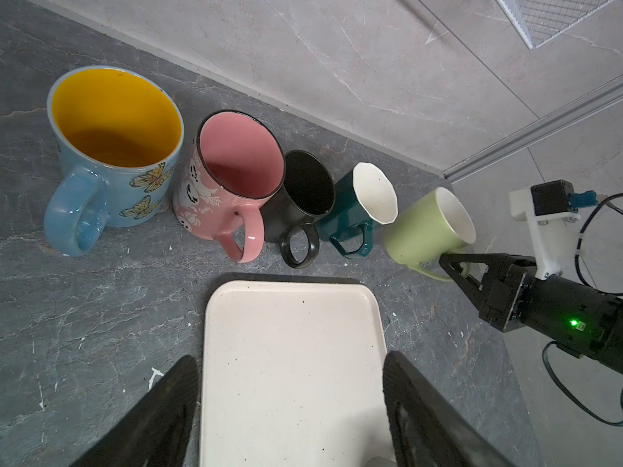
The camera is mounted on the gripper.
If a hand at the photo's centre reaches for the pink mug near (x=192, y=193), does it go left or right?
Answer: Left
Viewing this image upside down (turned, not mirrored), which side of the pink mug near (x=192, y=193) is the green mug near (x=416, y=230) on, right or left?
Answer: Left
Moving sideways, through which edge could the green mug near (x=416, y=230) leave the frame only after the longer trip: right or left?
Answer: Left
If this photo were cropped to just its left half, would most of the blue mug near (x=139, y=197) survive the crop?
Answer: Yes
